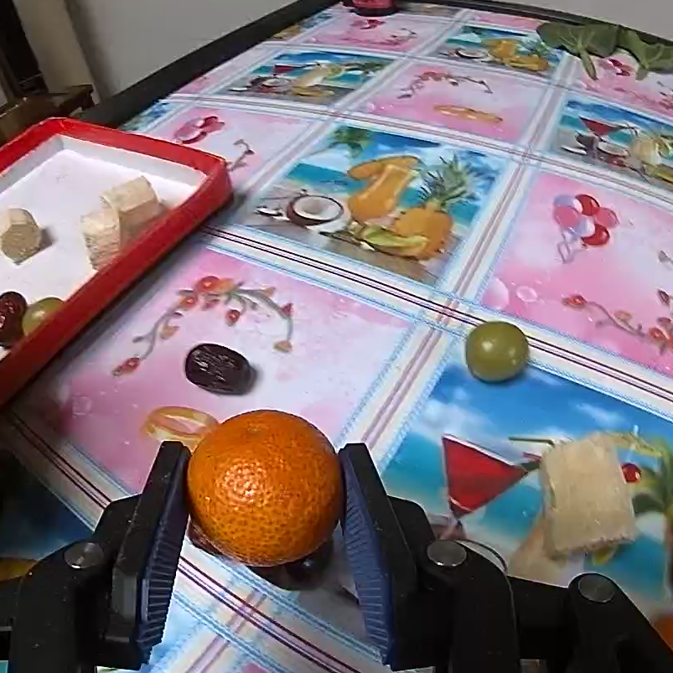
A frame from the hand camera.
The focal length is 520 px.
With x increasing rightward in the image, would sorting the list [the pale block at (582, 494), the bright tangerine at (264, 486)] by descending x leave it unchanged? yes
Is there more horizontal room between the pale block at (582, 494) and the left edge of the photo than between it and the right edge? yes
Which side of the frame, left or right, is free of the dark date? right
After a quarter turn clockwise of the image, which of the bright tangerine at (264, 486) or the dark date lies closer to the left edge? the bright tangerine
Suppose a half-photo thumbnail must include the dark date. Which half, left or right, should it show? left
